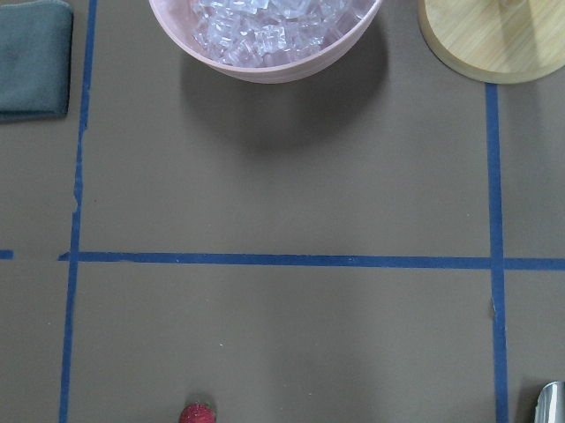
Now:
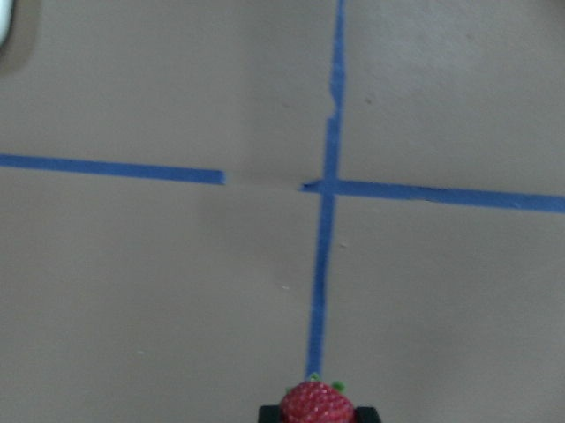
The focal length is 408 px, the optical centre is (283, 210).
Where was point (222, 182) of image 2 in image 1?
[11, 258]
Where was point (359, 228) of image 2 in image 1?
[91, 282]
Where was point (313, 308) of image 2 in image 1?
[65, 336]
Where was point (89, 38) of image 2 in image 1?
out of view
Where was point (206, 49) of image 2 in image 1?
[2, 171]
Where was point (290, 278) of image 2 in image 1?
[51, 317]
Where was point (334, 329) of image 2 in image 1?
[77, 348]
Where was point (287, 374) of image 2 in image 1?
[50, 380]
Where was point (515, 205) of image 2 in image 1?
[176, 261]
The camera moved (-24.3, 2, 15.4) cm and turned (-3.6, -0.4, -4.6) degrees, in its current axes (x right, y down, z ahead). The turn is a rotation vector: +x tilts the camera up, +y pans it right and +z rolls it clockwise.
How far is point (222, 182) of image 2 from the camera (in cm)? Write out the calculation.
Same point in image 1: (11, 258)
Lens distortion: small
With the camera's turn undone = (11, 258) rotated by (3.6, 0.4, 4.6) degrees = (14, 210)
Parallax in x = 14 - 222 = -208 px
Pixels from centre = 14 - 283 = -269 px
Depth = (focal length * move right - pixels from centre * move ahead) / parallax = (408 * (-24.3) - (-269) * 15.4) / (-208) = (-9914.4 - (-4142.6)) / (-208) = -5771.8 / (-208) = 27.7 cm
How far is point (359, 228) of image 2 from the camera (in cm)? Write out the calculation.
Same point in image 1: (91, 282)
Lens distortion: small
With the camera's turn undone = (91, 282) rotated by (3.6, 0.4, 4.6) degrees = (92, 240)
Parallax in x = 92 - 359 = -267 px
Pixels from centre = 92 - 283 = -191 px
Depth = (focal length * move right - pixels from centre * move ahead) / parallax = (408 * (-24.3) - (-191) * 15.4) / (-267) = (-9914.4 - (-2941.4)) / (-267) = -6973 / (-267) = 26.1 cm
